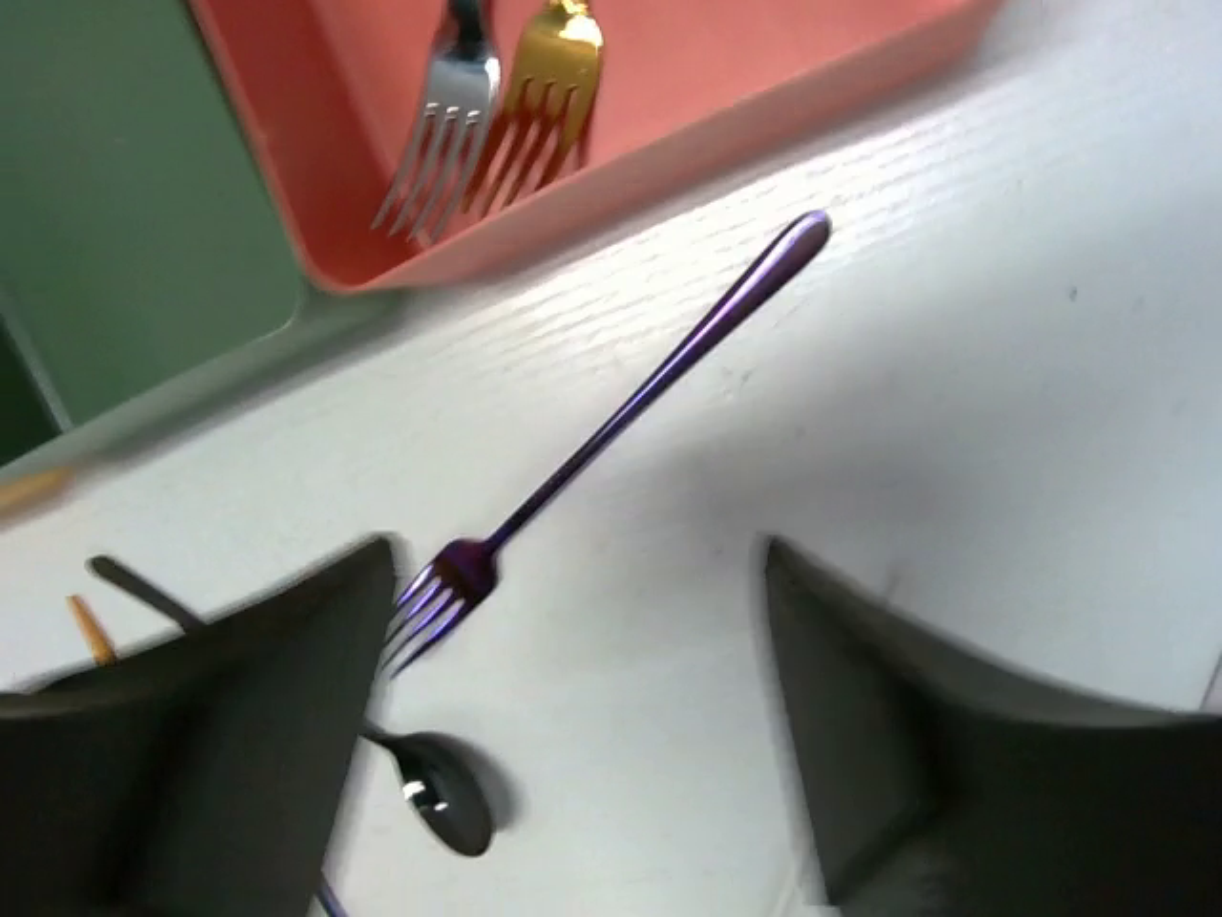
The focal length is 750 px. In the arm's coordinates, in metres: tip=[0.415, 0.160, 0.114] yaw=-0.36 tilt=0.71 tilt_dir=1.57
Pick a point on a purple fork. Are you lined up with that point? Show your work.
Purple fork: at (629, 405)
Going straight down, the gripper lands at: (683, 453)
Gap right in the picture ≈ -0.018 m
Gap up in the picture ≈ 0.014 m
Picture right, in the arm's axes = (cos(yaw), sin(yaw)) = (cos(-0.36), sin(-0.36)) = (0.936, -0.352)
Picture up, in the arm's axes = (-sin(yaw), cos(yaw)) = (0.352, 0.936)
Move = gap right · picture right + gap up · picture up = -0.018 · (0.936, -0.352) + 0.014 · (0.352, 0.936) = (-0.012, 0.019) m
Goal = tip + move = (0.415, 0.160) + (-0.012, 0.019) = (0.403, 0.179) m
Distance to move = √((-0.012)² + 0.019²) = 0.022 m
Lined up (within 0.02 m)? 0.022 ≥ 0.02, so no
